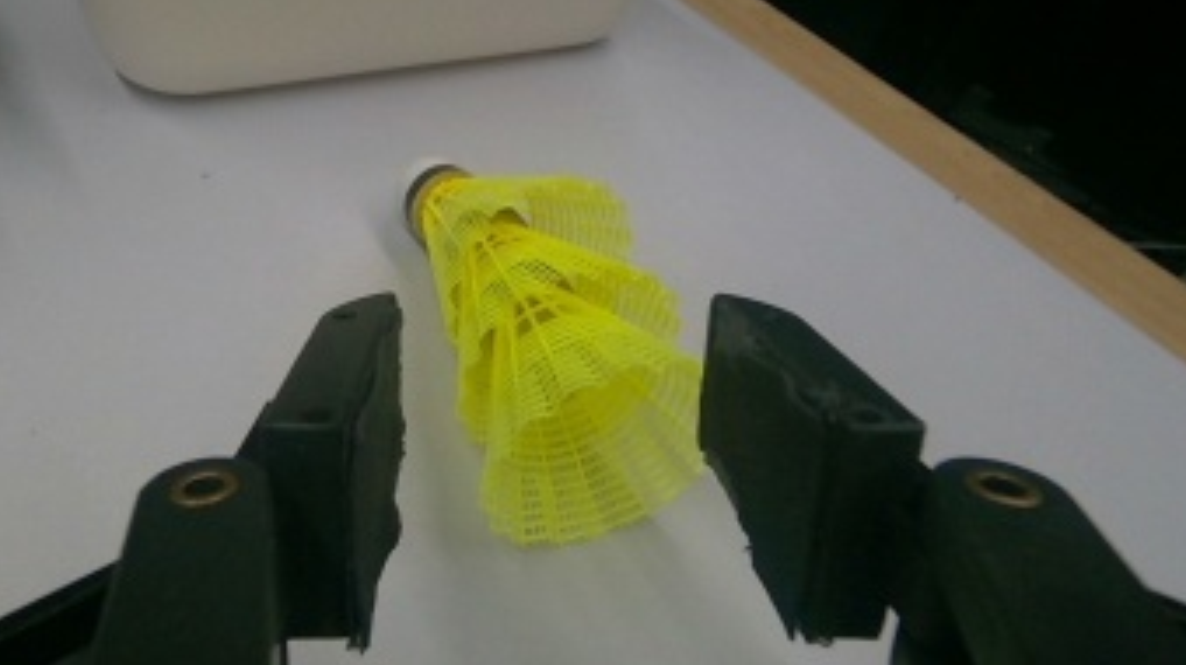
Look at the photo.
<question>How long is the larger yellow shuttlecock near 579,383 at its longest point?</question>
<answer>9.9 cm</answer>
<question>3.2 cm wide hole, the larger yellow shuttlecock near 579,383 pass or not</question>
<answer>No</answer>
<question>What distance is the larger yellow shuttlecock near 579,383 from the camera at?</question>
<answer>17.5 cm</answer>
